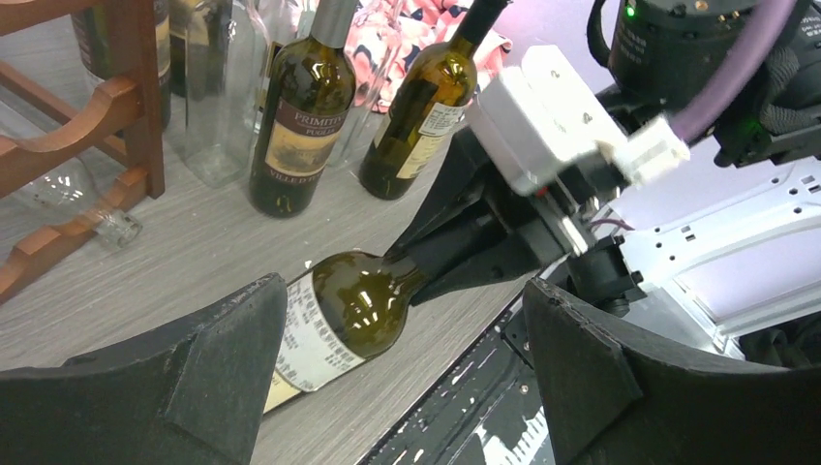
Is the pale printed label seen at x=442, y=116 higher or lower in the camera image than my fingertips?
Higher.

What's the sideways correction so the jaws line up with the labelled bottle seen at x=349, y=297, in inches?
1.4 left

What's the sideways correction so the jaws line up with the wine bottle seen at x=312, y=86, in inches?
3.1 left

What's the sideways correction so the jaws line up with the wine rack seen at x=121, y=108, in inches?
8.7 left

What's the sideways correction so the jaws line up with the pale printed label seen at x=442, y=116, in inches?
1.5 right

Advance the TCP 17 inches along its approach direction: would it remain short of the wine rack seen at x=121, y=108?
No.

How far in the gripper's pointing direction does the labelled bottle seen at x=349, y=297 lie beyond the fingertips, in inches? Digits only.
2.0

